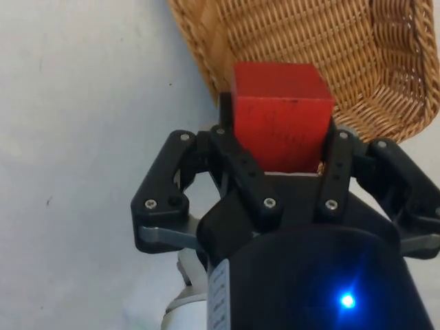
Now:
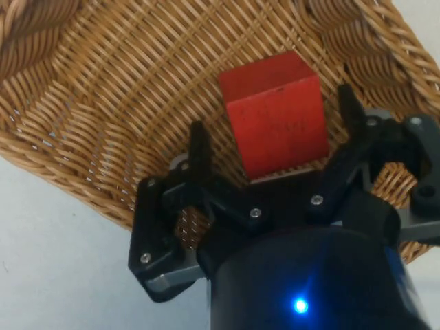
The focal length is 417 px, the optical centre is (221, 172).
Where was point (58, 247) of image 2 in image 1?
[93, 64]
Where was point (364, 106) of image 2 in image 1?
[369, 36]
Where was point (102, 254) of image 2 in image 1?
[124, 86]
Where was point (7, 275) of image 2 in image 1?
[37, 73]
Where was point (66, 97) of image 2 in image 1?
out of view
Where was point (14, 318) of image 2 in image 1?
[19, 119]
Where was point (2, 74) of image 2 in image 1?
out of view
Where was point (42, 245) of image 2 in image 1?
[81, 58]
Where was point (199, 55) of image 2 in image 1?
out of view
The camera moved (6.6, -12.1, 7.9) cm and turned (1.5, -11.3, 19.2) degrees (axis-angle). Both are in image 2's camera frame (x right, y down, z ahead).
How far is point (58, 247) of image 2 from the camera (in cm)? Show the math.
Same point in image 1: (93, 64)
Lens distortion: small
Corrected for the turn = (93, 64) rotated by (-1.5, 11.3, -19.2) degrees = (153, 112)
Disparity in y = 112 − 247 = -135 px
Pixels from centre = 112 − 172 = -60 px
Depth = (focal length × move down − pixels from centre × move ahead) / disparity = (417 × (-12.1) − (-60) × 7.9) / (-135) = (-5045.7 − (-474)) / (-135) = -4571.7 / (-135) = 33.9 cm
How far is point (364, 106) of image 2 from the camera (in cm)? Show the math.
Same point in image 1: (369, 36)
Lens distortion: small
Corrected for the turn = (369, 36) rotated by (-1.5, 11.3, -19.2) degrees = (408, -21)
Disparity in y = -21 − 106 = -127 px
Pixels from centre = -21 − 172 = -193 px
Depth = (focal length × move down − pixels from centre × move ahead) / disparity = (417 × (-12.1) − (-193) × 7.9) / (-127) = (-5045.7 − (-1524.7)) / (-127) = -3521 / (-127) = 27.7 cm
